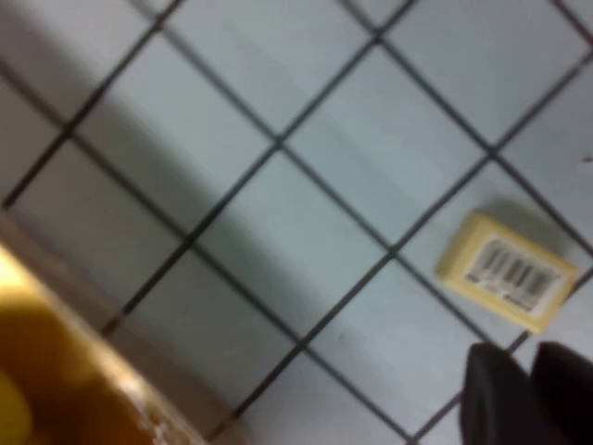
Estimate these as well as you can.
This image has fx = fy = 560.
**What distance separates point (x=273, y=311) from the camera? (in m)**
0.191 m.

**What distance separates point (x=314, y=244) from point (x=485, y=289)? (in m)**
Straight line: 0.056 m.

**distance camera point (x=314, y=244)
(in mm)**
I'd estimate 190 mm.

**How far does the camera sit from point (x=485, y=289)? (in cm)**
Roughly 17.7 cm from the viewpoint.

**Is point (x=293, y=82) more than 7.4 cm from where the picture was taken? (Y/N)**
Y.

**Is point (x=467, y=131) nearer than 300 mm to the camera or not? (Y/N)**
Y.

